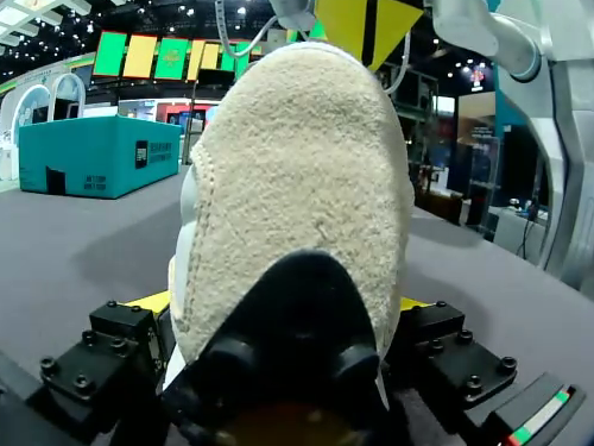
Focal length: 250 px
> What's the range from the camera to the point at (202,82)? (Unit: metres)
2.080
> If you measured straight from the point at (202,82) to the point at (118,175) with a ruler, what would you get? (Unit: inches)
89.2
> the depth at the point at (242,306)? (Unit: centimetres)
5.3
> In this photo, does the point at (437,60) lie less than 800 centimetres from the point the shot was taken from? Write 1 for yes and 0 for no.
1
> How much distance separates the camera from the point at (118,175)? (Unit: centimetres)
33.5
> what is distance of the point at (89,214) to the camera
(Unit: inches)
10.0
